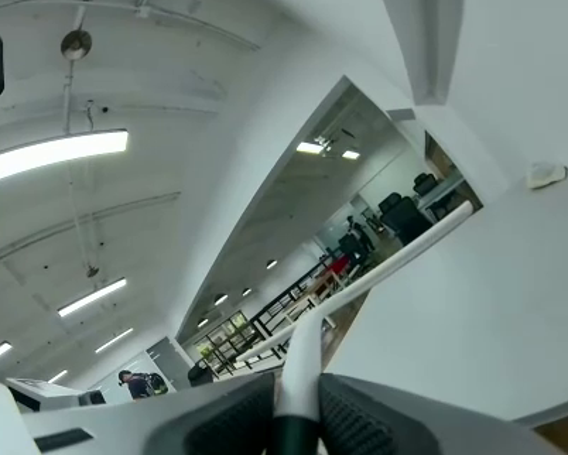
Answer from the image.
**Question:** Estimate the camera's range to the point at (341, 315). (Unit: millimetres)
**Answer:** approx. 3499 mm

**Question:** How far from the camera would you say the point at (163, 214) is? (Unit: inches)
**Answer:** approx. 146.6 in

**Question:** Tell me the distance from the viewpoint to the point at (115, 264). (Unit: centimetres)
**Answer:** approx. 363.7 cm

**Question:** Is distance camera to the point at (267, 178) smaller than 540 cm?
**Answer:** yes

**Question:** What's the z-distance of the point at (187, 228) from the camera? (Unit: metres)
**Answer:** approx. 3.723 m

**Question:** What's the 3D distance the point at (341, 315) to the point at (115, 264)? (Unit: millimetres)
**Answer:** approx. 4488 mm

